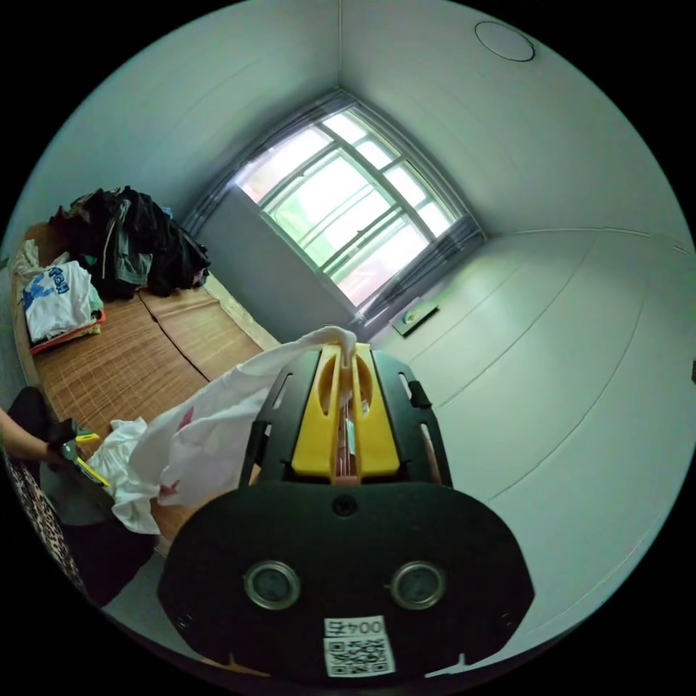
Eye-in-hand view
The camera sees the spot at pixel (206, 202) at a depth of 1.84 m.
The straight-line distance between the spot at pixel (409, 462) and the spot at pixel (365, 173) is 3.15 m.
The camera is separated from the spot at pixel (409, 462) by 0.06 m.
The spot at pixel (365, 173) has a depth from the camera of 2.04 m.
